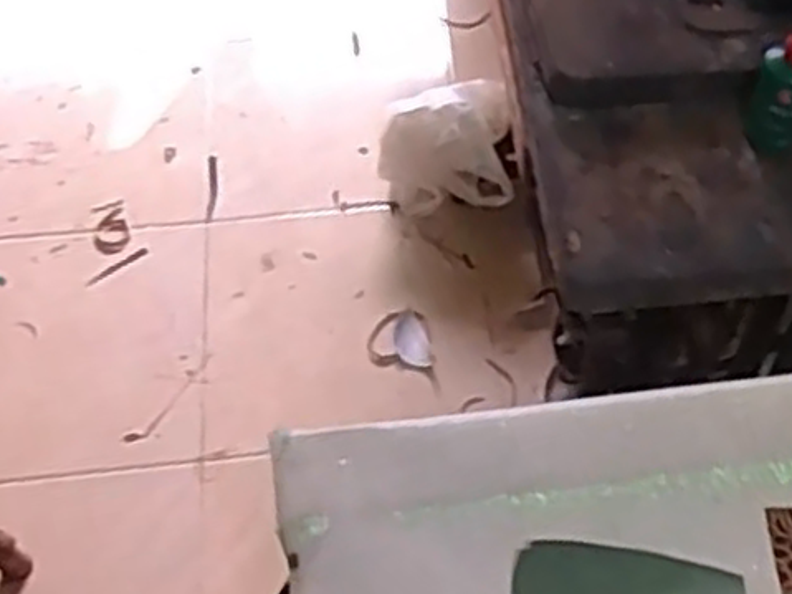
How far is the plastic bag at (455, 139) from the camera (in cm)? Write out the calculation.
Edge pixels: (433, 88), (433, 213)
Real span ≈ 18.3 cm
Span in the image = 213 - 88 = 125 px
Focal length ≈ 1120 px
Distance from the camera = focal length × real span / span in the image = 1120 × 18.3 / 125 = 164.0 cm
